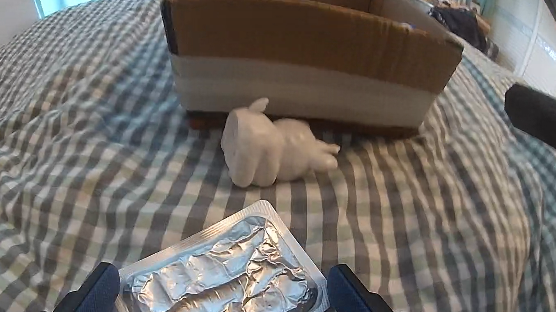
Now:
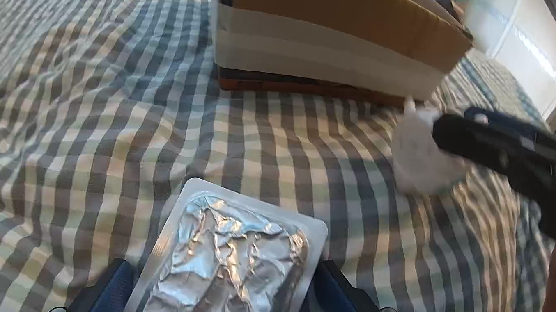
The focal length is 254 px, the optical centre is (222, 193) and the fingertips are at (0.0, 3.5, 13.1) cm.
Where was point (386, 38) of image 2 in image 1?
[351, 63]
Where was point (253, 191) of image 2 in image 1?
[177, 229]
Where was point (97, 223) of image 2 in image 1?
[62, 241]
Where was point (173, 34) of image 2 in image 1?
[163, 74]
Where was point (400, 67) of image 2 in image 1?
[376, 93]
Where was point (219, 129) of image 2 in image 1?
[171, 170]
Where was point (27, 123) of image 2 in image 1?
[33, 155]
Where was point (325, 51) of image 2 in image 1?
[285, 86]
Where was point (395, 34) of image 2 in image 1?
[361, 58]
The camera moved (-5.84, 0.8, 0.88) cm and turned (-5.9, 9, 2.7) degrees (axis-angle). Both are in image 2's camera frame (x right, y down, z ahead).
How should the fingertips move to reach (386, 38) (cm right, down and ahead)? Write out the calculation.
In image 1: (351, 63)
Lens distortion: too large to triangulate
Depth ~ 12.1 cm
Right of the camera ~ 11.2 cm
Down from the camera ~ -10.7 cm
Offset = (right, down, depth) - fingertips = (11.2, -10.7, 12.1) - (0.0, 3.5, 13.1) = (11.2, -14.2, -1.0) cm
Between the fingers? no
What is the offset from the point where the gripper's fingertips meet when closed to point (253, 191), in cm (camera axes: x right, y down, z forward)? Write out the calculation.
In image 1: (177, 229)
Lens distortion: small
Corrected for the turn = (177, 229) rotated by (5.9, -9, -2.7) degrees = (136, 207)
Disparity in x = 136 - 253 = -117 px
Pixels from centre = 136 - 222 = -86 px
Depth = (focal length * move right - pixels from centre * move ahead) / disparity = (254 * (-5.84) - (-86) * 0.88) / (-117) = (-1483.36 - (-75.68)) / (-117) = -1407.68 / (-117) = 12.0 cm
Right of the camera = (x - centre x) * depth / focal length = (253 - 222) * 12.0 / 254 = 1.5 cm
Down from the camera = (y - centre y) * depth / focal length = (191 - 193) * 12.0 / 254 = -0.1 cm
Offset = (right, down, depth) - fingertips = (1.5, -0.1, 12.0) - (0.0, 3.5, 13.1) = (1.5, -3.6, -1.1) cm
Between the fingers? no
